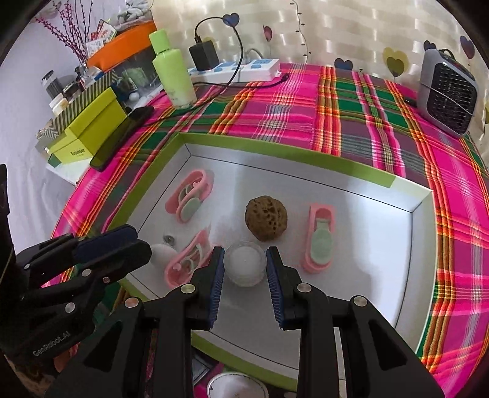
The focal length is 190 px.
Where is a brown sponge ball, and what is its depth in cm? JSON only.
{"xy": [265, 216], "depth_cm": 12.0}
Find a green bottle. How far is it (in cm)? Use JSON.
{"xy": [168, 62], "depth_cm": 21.2}
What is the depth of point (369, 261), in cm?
11.0
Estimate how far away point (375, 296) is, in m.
0.096
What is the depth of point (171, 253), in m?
0.127
